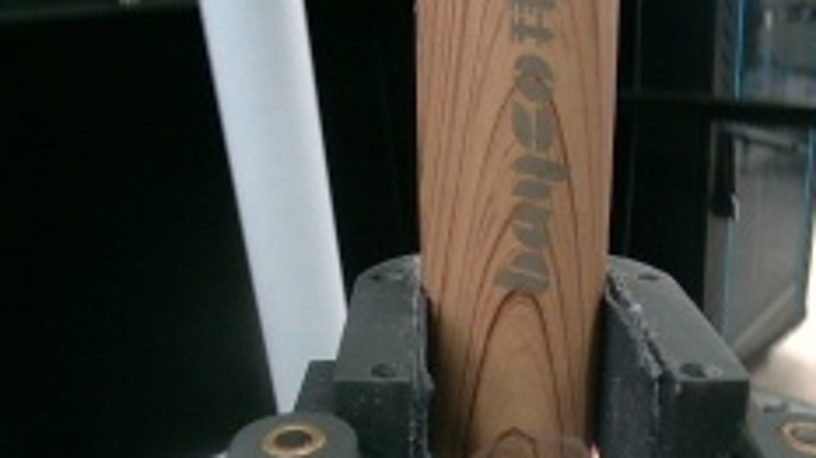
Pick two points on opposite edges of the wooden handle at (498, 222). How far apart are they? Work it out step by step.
Actual span ≈ 2.3 cm
Edges: (422, 222), (607, 222)
Span in pixels = 607 - 422 = 185 px
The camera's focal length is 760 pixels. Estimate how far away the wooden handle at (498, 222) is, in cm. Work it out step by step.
Distance = focal length × actual span / span in pixels = 760 × 2.3 / 185 = 9.4 cm
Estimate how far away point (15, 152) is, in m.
1.00
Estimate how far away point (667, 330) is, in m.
0.09
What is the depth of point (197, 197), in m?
1.19
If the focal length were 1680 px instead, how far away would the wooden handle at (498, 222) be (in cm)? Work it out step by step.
Distance = focal length × actual span / span in pixels = 1680 × 2.3 / 185 = 20.9 cm
